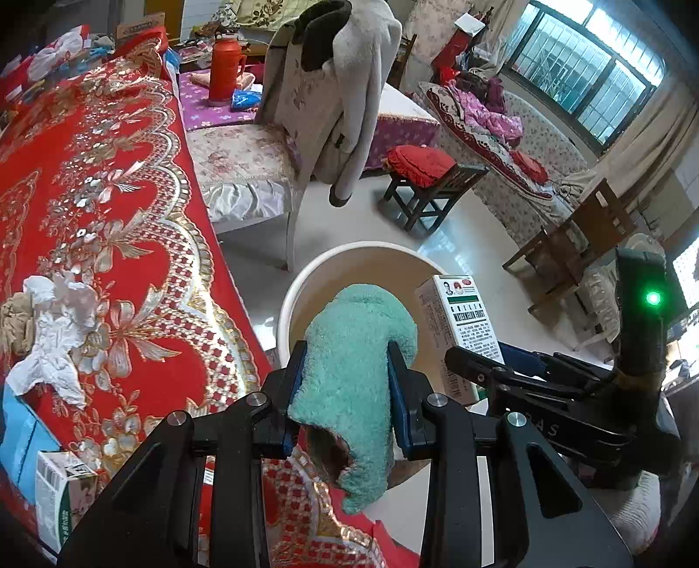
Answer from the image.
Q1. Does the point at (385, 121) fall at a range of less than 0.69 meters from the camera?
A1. No

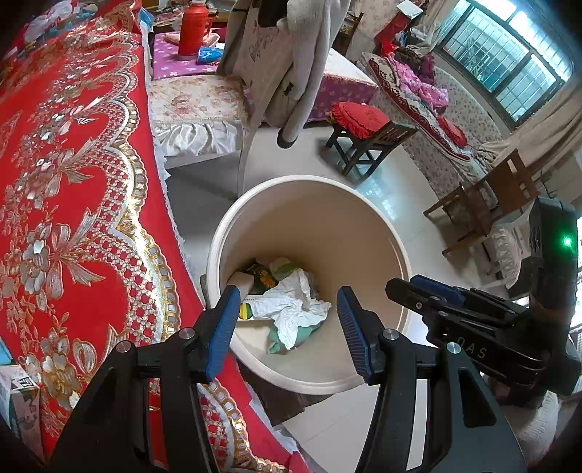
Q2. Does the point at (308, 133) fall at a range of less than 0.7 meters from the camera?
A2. No

